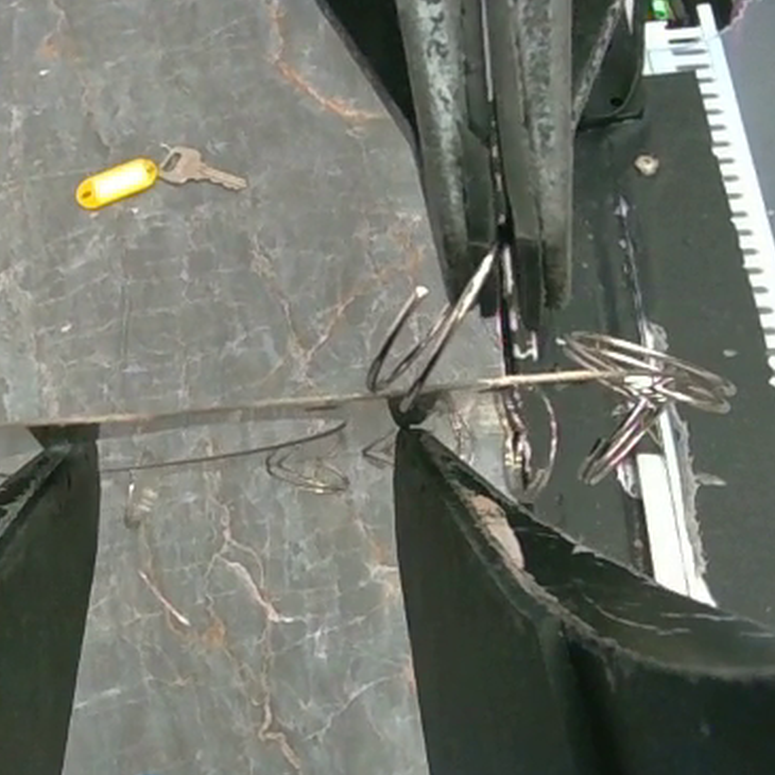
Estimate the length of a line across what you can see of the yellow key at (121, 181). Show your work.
Real size ≈ 4.9 cm
Endpoints: (76, 199), (156, 168)
Apparent size = √((156 - 76)² + (199 - 168)²) = 86 px
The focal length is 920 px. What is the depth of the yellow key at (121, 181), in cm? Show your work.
Distance = focal length × real size / apparent size = 920 × 4.9 / 86 = 52.4 cm
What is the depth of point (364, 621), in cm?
39.4
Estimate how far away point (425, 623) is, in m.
0.12
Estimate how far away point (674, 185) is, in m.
0.46
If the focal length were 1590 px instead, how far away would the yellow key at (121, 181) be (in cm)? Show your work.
Distance = focal length × real size / apparent size = 1590 × 4.9 / 86 = 90.6 cm
